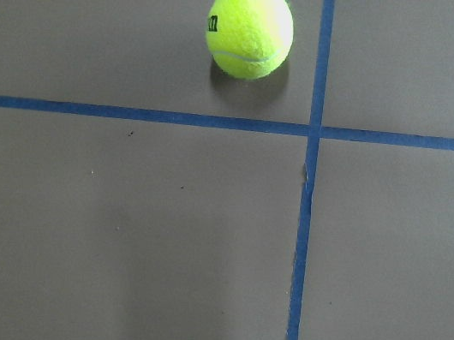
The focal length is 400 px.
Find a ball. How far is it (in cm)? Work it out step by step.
Position in the image: (249, 32)
Edge pixels: (206, 39), (292, 39)
Apparent size = 292 - 206 = 86 px
Actual size ≈ 6.4 cm
Depth = focal length · actual size / apparent size = 400 · 6.4 / 86 = 29.8 cm
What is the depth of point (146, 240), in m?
0.351
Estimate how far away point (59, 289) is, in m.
0.355
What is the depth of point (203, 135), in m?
0.346
